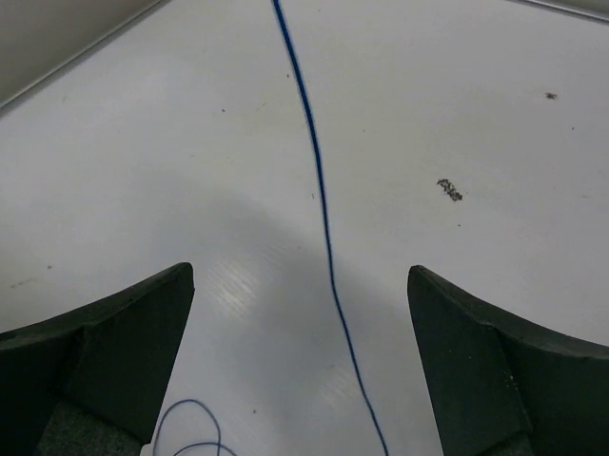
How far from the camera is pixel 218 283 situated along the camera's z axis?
0.336m

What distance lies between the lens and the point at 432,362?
0.386ft

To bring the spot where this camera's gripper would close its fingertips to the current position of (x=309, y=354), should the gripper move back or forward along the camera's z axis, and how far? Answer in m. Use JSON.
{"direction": "forward", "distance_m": 0.144}

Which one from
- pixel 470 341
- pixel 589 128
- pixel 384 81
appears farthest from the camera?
pixel 384 81

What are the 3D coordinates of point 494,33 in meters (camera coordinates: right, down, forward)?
(0.225, -0.238, 0.459)

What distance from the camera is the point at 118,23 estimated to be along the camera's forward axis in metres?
0.637

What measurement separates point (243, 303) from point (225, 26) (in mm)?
432

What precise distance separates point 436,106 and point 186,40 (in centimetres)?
37.3

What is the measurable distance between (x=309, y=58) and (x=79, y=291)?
0.377 metres

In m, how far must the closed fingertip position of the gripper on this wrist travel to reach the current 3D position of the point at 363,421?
0.172

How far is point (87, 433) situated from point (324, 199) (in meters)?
0.300

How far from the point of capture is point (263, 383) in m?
0.287

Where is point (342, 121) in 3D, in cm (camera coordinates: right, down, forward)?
(3.2, -11.6, 41.7)

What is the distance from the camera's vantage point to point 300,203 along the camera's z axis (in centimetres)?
36.7

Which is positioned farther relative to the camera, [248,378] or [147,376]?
[248,378]

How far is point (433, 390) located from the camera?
11.7 centimetres

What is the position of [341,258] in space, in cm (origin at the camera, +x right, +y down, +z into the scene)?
(2.5, 3.0, 33.2)

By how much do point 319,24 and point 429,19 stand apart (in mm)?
149

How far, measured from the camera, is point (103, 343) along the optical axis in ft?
0.284

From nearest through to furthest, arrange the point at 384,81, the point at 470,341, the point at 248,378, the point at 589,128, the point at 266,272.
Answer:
the point at 470,341 → the point at 248,378 → the point at 266,272 → the point at 589,128 → the point at 384,81

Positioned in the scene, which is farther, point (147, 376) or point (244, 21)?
point (244, 21)

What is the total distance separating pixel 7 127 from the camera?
0.492 metres

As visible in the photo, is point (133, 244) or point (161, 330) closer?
point (161, 330)

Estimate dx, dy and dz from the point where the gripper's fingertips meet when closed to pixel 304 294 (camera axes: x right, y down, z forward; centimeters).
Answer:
(-0.2, 4.0, 17.1)

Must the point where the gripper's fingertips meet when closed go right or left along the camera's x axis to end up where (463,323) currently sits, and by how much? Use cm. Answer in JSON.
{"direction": "right", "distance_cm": 4.4}

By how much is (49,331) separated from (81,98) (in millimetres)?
533

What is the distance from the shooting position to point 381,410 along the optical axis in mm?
267
